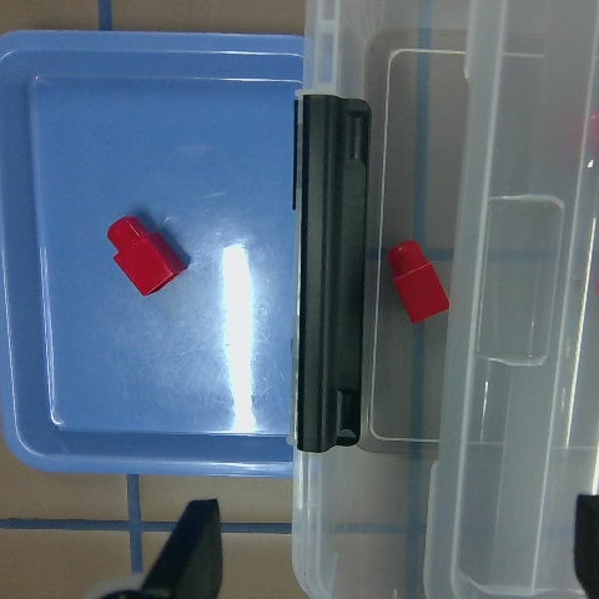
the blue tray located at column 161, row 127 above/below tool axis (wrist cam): 15.7 cm up
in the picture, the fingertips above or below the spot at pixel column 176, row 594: above
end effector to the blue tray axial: 29.9 cm
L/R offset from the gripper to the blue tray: 15.8 cm to the left
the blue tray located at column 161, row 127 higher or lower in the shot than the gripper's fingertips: higher
